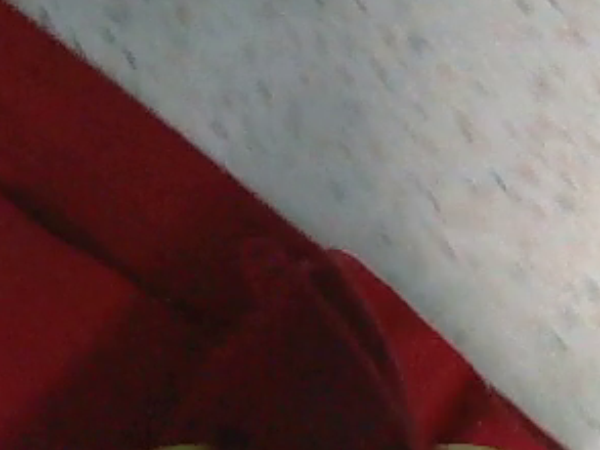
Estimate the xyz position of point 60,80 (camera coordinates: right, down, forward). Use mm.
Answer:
(-42, -26, 142)

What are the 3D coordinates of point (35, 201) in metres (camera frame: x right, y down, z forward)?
(-0.047, -0.004, 0.142)

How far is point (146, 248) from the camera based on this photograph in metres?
0.142

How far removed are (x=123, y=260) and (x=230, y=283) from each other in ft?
0.064

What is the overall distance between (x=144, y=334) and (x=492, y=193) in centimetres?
6.8

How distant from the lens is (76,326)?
0.472 feet

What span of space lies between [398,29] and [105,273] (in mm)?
69

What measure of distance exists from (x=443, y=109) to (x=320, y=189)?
27 mm

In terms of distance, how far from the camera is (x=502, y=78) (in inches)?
5.69

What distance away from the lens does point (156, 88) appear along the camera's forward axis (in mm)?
146

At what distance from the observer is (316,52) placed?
145 mm

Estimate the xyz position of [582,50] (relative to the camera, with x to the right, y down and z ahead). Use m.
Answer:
(0.051, -0.032, 0.144)

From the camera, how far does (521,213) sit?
147mm

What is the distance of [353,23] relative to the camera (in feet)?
0.473

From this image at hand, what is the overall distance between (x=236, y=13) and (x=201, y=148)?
2.5 centimetres

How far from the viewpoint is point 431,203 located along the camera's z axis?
147 mm

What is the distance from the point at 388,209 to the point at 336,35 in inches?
1.30

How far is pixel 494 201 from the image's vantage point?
0.147m
